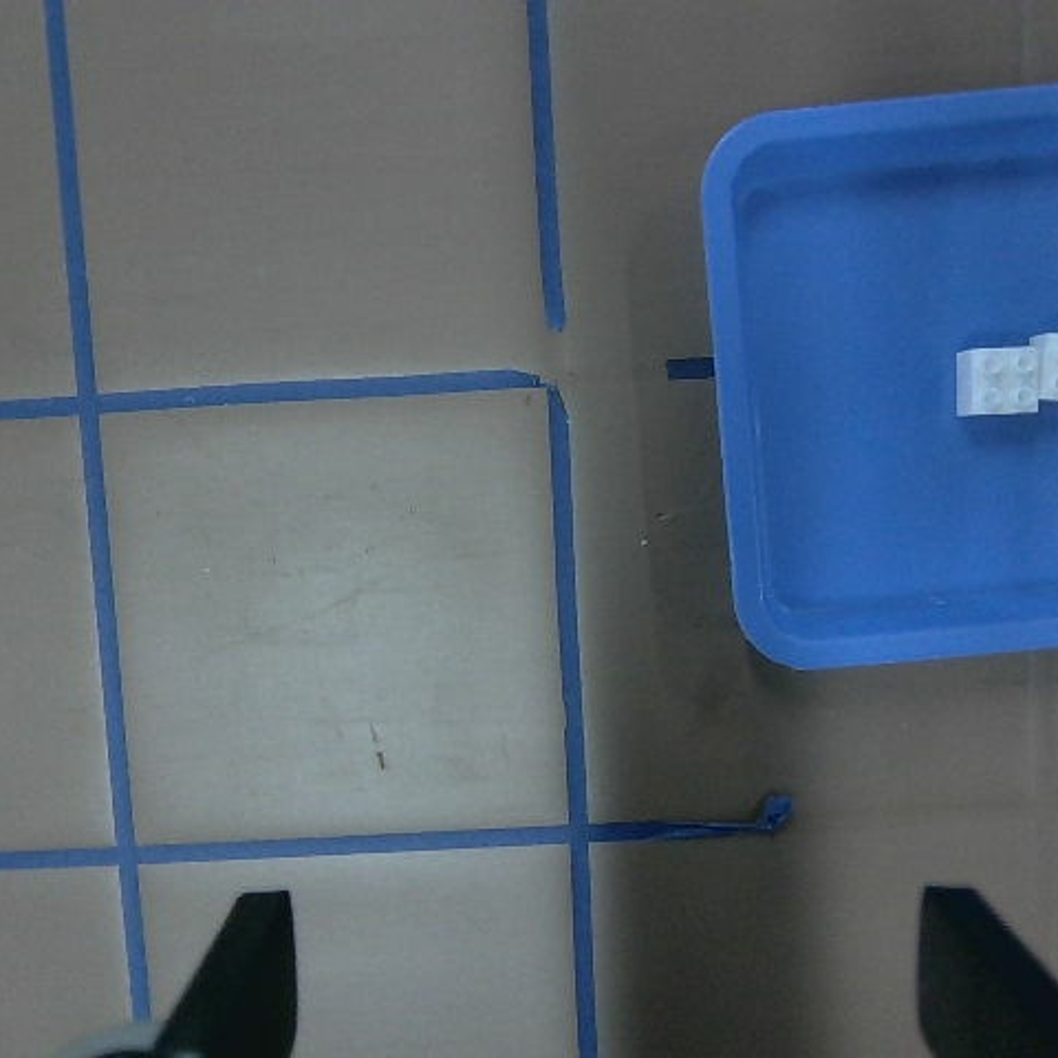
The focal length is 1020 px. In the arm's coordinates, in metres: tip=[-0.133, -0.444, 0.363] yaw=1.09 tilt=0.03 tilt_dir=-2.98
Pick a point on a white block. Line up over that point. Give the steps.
White block: at (999, 380)
Spot straight below the gripper: (570, 584)
Offset right in the image ≈ 0.209 m
Offset up in the image ≈ 0.101 m
Image right, in the arm's axes = (cos(yaw), sin(yaw)) = (cos(1.09), sin(1.09)) = (0.462, 0.887)
Image up, in the arm's axes = (-sin(yaw), cos(yaw)) = (-0.887, 0.462)
Move = offset right × image right + offset up × image up = 0.209 × (0.462, 0.887) + 0.101 × (-0.887, 0.462) = (0.007, 0.232) m
Target = tip + move = (-0.133, -0.444) + (0.007, 0.232) = (-0.126, -0.212) m
Distance to move = √(0.007² + 0.232²) = 0.232 m
Already lined up (within 0.02 m)? 0.232 ≥ 0.02, so no
